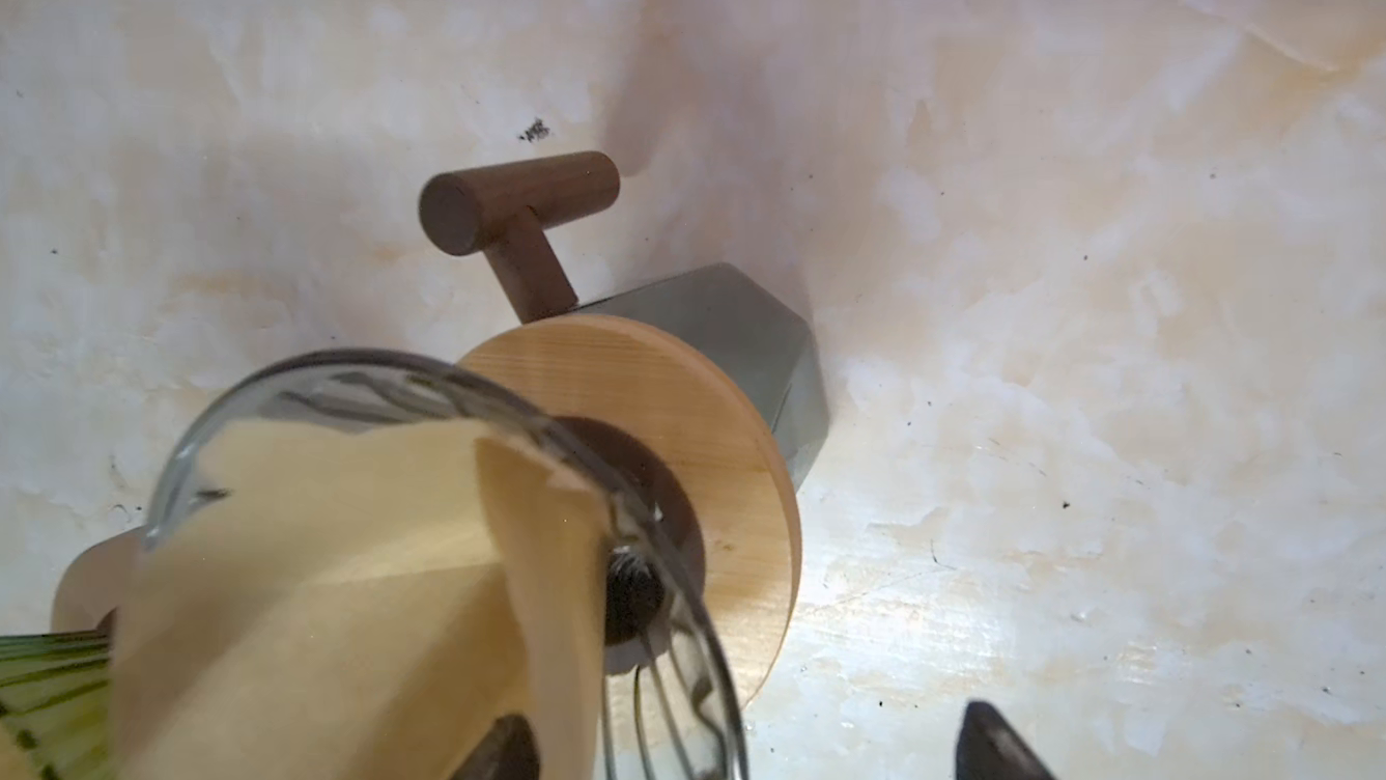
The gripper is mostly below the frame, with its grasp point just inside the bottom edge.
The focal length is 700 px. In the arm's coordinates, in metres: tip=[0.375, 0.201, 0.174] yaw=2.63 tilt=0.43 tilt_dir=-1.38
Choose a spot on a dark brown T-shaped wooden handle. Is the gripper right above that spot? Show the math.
Dark brown T-shaped wooden handle: at (491, 209)
Where the gripper would land: (737, 741)
Offset right in the picture ≈ -0.086 m
Offset up in the picture ≈ 0.070 m
Picture right, in the arm's axes = (cos(yaw), sin(yaw)) = (cos(2.63), sin(2.63)) = (-0.872, 0.490)
Picture up, in the arm's axes = (-sin(yaw), cos(yaw)) = (-0.490, -0.872)
Move = offset right × picture right + offset up × picture up = -0.086 × (-0.872, 0.490) + 0.070 × (-0.490, -0.872) = (0.041, -0.103) m
New position = tip + move = (0.375, 0.201) + (0.041, -0.103) = (0.416, 0.098) m
Length of the move = √(0.041² + (-0.103)²) = 0.111 m
Lined up (within 0.02 m)? 0.111 ≥ 0.02, so no
